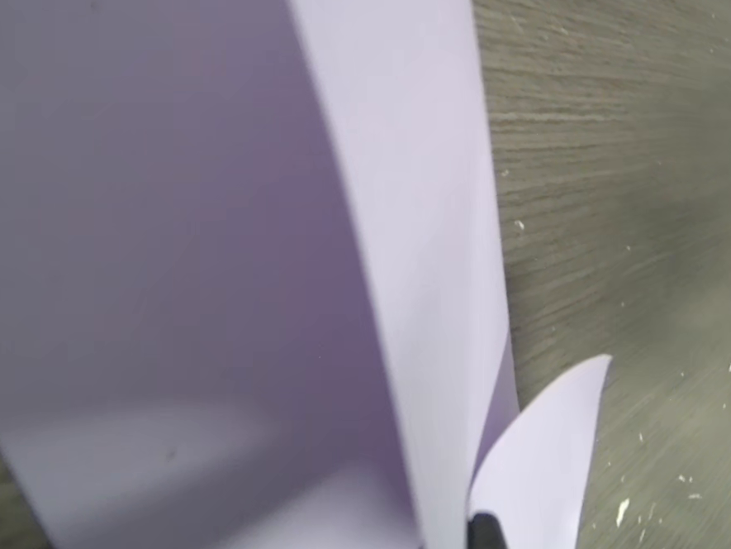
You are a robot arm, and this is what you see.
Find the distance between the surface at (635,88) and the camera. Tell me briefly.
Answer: In this image, the depth of the surface at (635,88) is roughly 7.1 inches.
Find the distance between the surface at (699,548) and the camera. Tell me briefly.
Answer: In this image, the depth of the surface at (699,548) is roughly 11.0 inches.
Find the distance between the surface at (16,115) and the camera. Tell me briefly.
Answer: In this image, the depth of the surface at (16,115) is roughly 3.0 inches.
